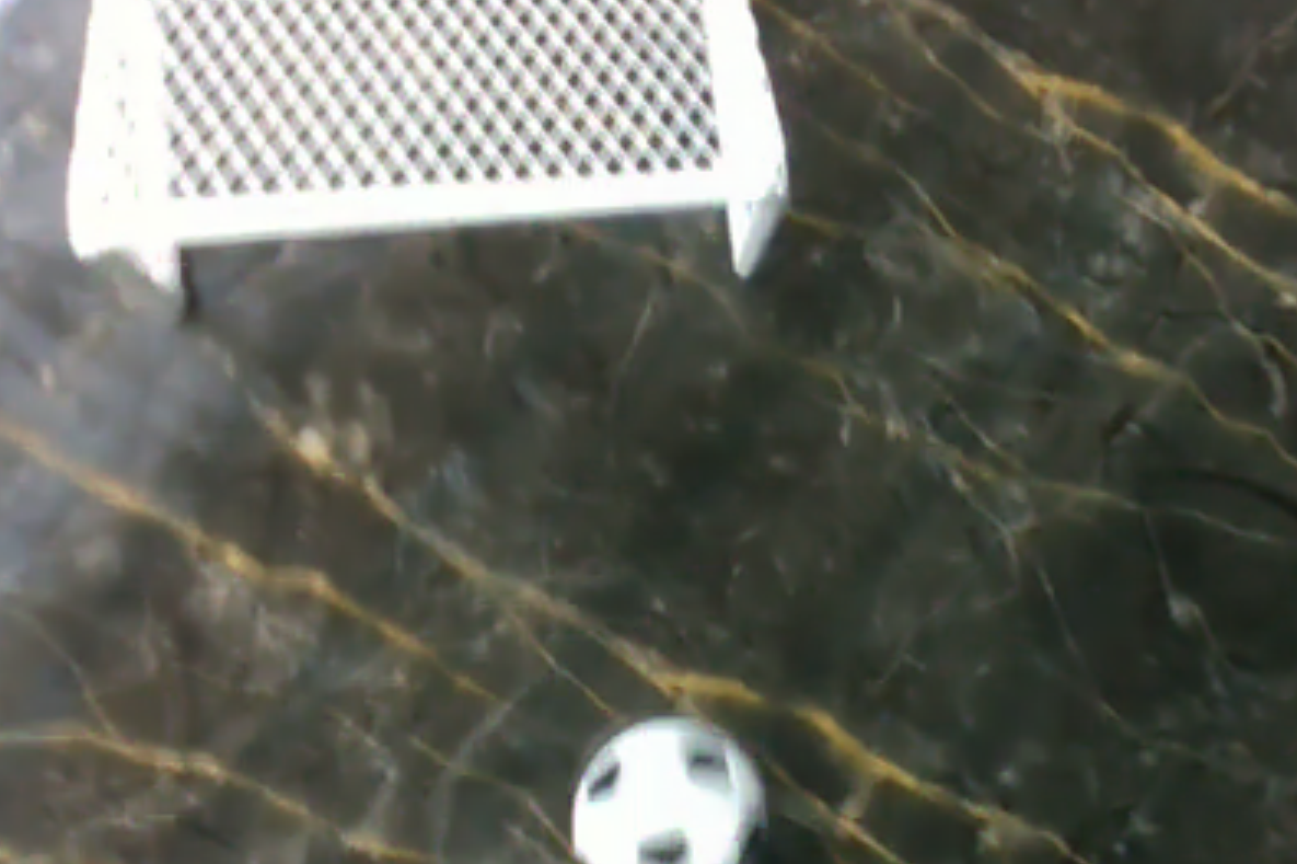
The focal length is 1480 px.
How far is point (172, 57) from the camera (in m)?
0.284
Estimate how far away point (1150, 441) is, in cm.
31.5
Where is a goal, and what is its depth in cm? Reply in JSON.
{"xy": [412, 83], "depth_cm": 29.2}
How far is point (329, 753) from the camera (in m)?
0.283
